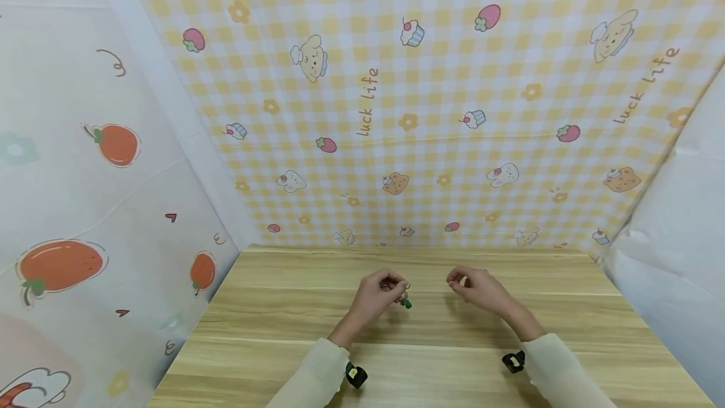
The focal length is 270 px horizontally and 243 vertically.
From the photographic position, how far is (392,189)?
657 millimetres

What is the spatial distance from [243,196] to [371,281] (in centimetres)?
42.8

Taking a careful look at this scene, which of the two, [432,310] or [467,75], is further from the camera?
[432,310]

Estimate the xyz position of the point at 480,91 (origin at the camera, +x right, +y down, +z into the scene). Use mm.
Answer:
(228, -241, 509)

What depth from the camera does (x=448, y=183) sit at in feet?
2.120

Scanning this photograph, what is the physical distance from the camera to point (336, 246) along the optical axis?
797 millimetres

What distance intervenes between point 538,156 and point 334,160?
1.498 ft

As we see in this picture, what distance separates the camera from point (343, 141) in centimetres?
57.5

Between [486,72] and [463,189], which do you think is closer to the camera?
[486,72]

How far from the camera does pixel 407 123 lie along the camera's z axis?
55.0cm

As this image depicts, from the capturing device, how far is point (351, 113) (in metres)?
0.538

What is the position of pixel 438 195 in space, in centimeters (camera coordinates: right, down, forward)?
(19.4, -2.4, 67.0)

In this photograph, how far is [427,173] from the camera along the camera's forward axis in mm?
627

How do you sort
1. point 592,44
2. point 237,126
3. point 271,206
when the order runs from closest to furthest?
point 592,44 < point 237,126 < point 271,206

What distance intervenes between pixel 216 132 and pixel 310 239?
393 millimetres

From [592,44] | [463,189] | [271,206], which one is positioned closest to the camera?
[592,44]

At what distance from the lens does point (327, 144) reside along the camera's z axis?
586 mm

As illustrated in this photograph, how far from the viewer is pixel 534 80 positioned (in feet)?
1.596

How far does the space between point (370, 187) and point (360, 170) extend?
2.32 inches

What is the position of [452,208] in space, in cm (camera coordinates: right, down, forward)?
(23.7, 1.4, 69.3)

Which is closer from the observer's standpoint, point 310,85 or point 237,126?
point 310,85

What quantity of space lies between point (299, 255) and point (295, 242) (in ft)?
0.148

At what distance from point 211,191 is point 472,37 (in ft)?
2.213
